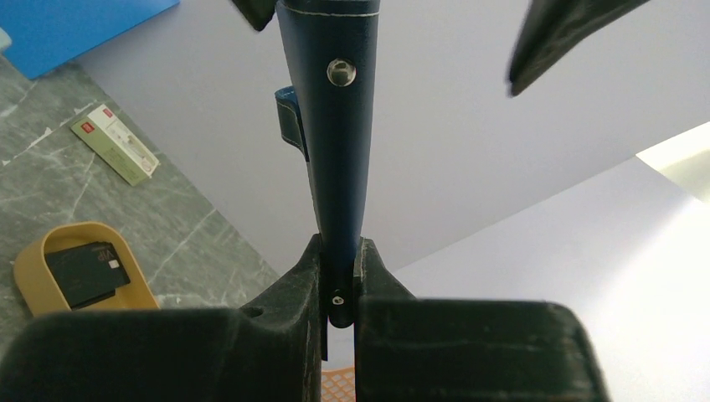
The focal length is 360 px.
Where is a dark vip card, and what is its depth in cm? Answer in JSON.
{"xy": [87, 270], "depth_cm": 38.2}
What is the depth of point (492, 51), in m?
0.663
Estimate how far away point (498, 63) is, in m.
0.676
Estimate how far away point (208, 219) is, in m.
0.701
